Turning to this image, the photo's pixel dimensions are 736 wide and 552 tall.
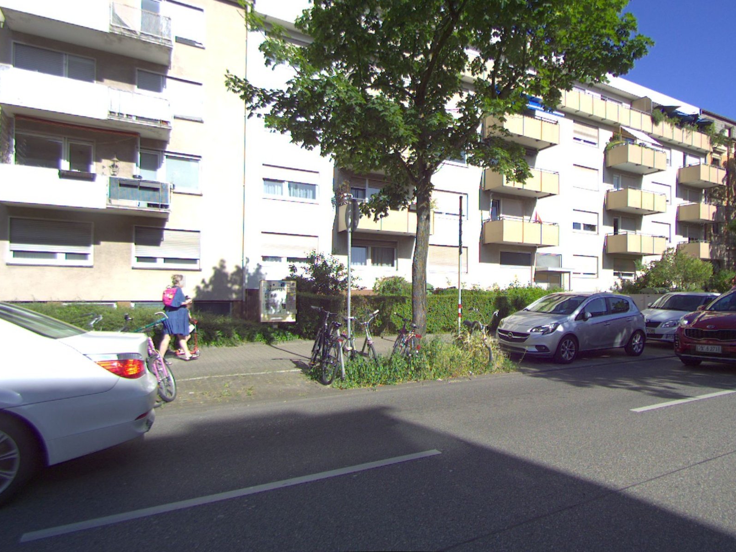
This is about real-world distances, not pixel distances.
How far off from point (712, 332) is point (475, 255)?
15641mm

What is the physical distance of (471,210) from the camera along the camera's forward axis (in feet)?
78.1

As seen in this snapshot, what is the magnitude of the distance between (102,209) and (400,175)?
39.5ft

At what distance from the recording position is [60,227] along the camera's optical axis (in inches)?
630

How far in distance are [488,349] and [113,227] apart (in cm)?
1413

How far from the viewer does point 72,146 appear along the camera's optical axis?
62.8ft

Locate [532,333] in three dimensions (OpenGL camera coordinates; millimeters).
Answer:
(3434, -1158, -9256)

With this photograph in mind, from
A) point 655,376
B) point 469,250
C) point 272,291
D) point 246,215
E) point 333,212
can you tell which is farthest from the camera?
point 469,250

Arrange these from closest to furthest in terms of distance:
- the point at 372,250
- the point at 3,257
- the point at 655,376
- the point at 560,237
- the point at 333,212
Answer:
1. the point at 655,376
2. the point at 3,257
3. the point at 333,212
4. the point at 372,250
5. the point at 560,237

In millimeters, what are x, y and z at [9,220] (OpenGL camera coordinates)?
(-11590, 1746, -15422)

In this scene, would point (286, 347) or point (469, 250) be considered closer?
point (286, 347)

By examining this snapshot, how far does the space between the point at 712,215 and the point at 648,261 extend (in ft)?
30.5

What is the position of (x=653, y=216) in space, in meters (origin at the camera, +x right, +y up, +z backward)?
(20.49, 4.08, -31.32)

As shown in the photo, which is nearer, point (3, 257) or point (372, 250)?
point (3, 257)

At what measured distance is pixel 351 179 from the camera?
2088 centimetres

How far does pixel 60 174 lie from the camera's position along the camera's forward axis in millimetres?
14568

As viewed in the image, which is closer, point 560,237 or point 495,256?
point 495,256

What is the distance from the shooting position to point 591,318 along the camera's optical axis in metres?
9.83

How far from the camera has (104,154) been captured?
54.0 ft

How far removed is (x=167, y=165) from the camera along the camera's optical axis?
17.6 metres

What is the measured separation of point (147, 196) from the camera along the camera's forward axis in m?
15.7

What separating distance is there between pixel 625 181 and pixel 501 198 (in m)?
11.6

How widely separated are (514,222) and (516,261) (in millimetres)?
2983
